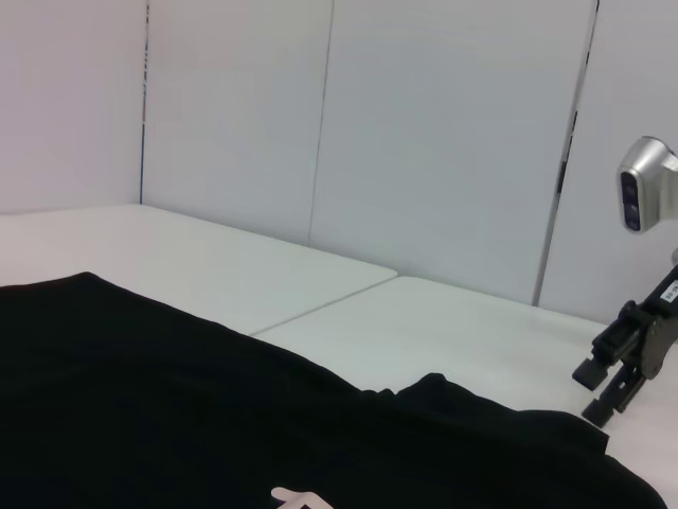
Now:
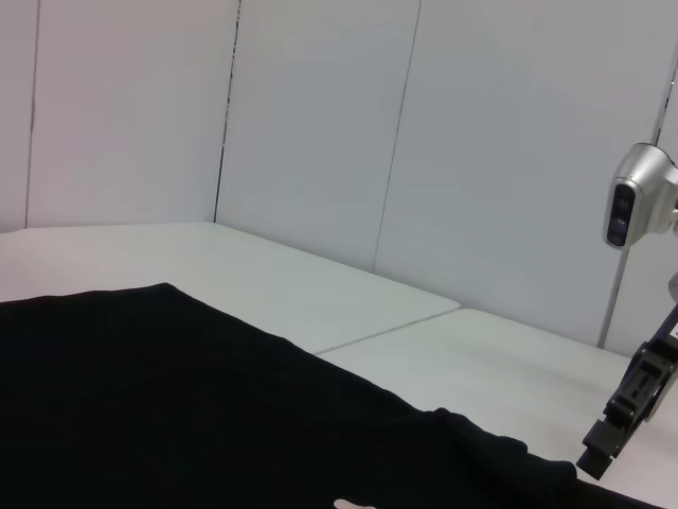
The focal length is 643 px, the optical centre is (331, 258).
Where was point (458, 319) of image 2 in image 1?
[396, 288]
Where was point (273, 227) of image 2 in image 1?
[203, 205]
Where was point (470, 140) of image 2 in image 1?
[399, 104]
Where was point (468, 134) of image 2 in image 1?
[396, 98]
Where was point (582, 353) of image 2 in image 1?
[519, 312]
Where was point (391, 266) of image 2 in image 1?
[327, 238]
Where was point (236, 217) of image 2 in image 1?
[164, 197]
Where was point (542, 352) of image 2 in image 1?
[481, 314]
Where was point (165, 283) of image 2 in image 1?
[87, 272]
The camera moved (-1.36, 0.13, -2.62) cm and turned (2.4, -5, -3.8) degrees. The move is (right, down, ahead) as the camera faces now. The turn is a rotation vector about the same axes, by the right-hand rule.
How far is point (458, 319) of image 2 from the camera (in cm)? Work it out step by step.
In image 1: (396, 288)
Lens distortion: small
With the camera's turn undone = (396, 288) rotated by (-2.4, 5, 3.8) degrees = (451, 322)
Shift in x = 451 - 458 = -7 px, too small to triangulate
Estimated depth ≈ 91.9 cm
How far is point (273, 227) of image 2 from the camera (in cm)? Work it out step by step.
In image 1: (203, 205)
Lens distortion: small
With the camera's turn undone = (203, 205) rotated by (-2.4, 5, 3.8) degrees = (264, 226)
Shift in x = 264 - 273 = -9 px, too small to triangulate
Estimated depth ≈ 121.4 cm
